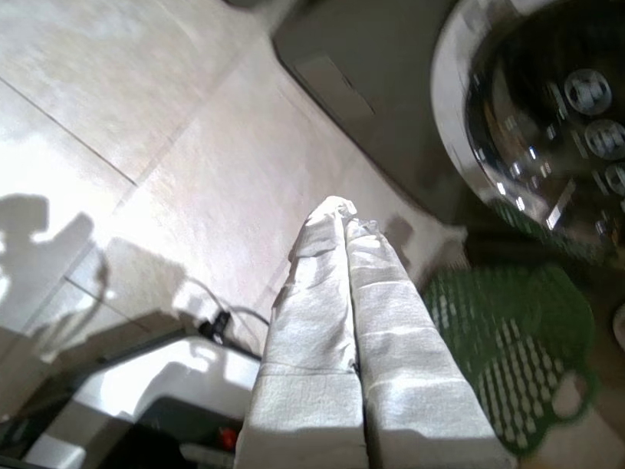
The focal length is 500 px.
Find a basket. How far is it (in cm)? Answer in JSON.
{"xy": [511, 356], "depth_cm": 124.4}
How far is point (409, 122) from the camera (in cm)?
96.2
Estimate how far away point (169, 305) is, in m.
0.956
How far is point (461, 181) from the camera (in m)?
1.055
